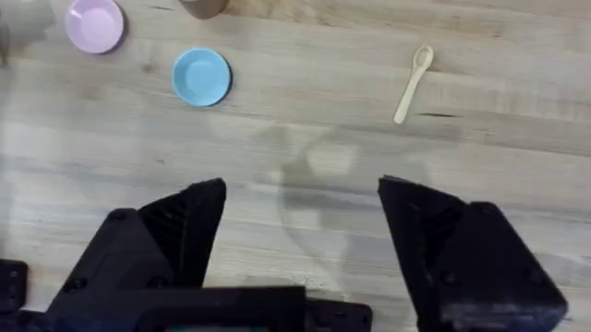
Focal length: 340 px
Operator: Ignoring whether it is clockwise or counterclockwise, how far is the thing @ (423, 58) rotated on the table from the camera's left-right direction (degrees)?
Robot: approx. 65°
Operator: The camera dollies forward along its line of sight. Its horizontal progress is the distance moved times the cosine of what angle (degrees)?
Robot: approx. 86°
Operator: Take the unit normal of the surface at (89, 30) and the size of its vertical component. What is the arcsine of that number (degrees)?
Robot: approx. 88°
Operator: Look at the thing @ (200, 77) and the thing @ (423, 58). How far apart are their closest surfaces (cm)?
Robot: approx. 22.6 cm
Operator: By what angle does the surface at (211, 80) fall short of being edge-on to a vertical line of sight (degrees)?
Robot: approx. 84°
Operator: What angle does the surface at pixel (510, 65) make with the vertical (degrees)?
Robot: approx. 90°
